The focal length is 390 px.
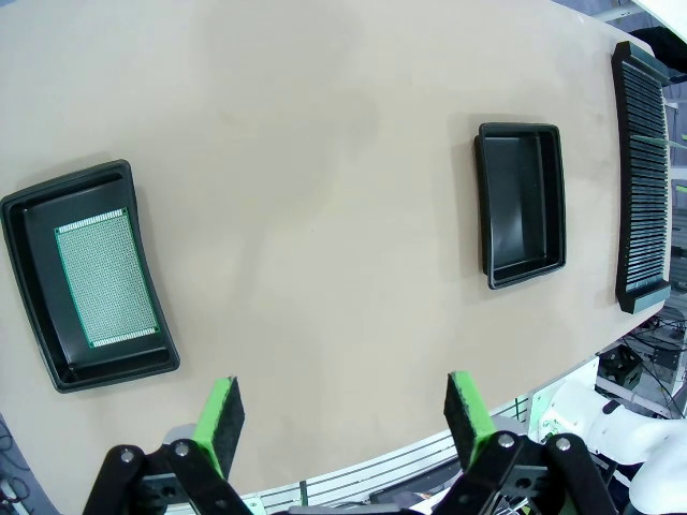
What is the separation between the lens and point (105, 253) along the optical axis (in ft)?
1.008

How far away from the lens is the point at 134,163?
306 millimetres

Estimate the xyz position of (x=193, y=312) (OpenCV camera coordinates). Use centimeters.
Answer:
(-14.4, 4.8, 34.8)

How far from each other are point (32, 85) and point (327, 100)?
30.0 centimetres

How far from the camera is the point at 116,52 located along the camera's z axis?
0.278m

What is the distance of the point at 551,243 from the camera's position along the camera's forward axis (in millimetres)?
475

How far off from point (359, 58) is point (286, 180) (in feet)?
0.489

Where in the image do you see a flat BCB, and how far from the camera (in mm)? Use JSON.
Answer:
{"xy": [105, 280], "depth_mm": 311}

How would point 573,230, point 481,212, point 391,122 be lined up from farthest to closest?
point 573,230 → point 481,212 → point 391,122

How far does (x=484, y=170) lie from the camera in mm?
404

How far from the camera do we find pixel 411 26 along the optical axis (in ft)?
1.217

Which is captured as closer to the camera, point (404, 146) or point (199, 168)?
point (199, 168)

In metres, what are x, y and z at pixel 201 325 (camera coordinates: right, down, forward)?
(-0.138, 0.061, 0.353)

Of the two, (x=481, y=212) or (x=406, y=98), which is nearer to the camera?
(x=406, y=98)

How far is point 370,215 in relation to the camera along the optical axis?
0.393 metres

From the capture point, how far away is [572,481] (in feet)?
0.245

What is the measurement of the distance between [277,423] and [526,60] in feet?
1.806

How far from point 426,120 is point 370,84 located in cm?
7.4
